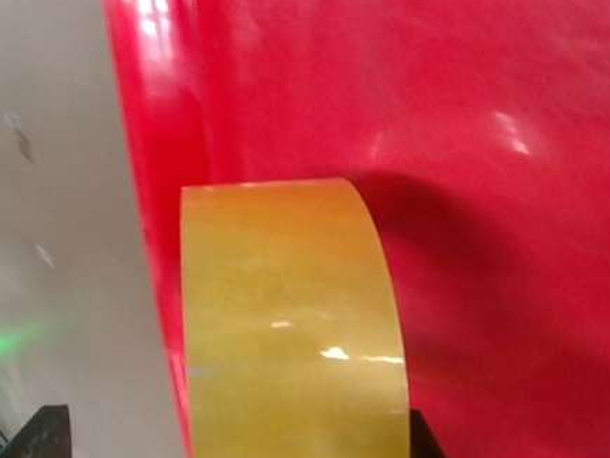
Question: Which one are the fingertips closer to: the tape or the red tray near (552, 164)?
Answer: the tape

